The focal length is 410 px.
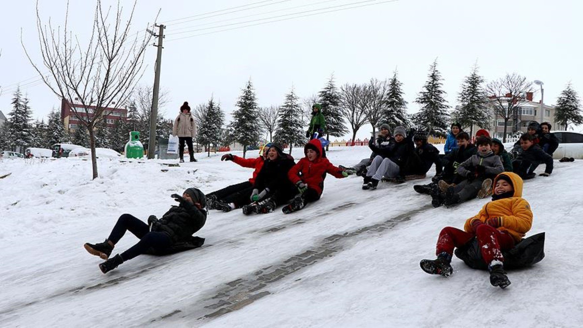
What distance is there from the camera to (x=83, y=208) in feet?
31.0

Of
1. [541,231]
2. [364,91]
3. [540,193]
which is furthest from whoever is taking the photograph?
[364,91]

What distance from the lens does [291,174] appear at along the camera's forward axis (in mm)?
8266

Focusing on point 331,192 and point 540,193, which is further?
point 331,192

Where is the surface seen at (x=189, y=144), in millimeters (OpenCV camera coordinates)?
(-3923, -734, 15750)

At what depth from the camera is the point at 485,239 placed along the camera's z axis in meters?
3.56

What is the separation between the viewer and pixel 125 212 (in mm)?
9523

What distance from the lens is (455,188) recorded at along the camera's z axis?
7141mm

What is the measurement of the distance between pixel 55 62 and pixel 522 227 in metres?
11.9

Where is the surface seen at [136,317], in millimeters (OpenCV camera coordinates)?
(-1392, 1381, 3689)

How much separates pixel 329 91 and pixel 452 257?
31.5 meters

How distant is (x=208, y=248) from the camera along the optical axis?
591 cm

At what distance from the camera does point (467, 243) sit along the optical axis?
154 inches

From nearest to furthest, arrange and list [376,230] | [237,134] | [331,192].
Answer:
1. [376,230]
2. [331,192]
3. [237,134]

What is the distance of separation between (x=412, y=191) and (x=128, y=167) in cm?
794

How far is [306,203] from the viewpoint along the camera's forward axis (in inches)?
330

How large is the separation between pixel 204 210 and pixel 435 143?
42.7 metres

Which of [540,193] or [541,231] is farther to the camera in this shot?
[540,193]

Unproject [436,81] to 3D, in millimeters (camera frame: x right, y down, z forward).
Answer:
(13057, -7375, 36938)

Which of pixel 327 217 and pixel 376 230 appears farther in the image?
pixel 327 217

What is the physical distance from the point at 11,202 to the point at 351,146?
33.7 meters

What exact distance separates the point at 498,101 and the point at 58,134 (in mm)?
59690

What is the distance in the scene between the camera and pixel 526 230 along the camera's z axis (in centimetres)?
377
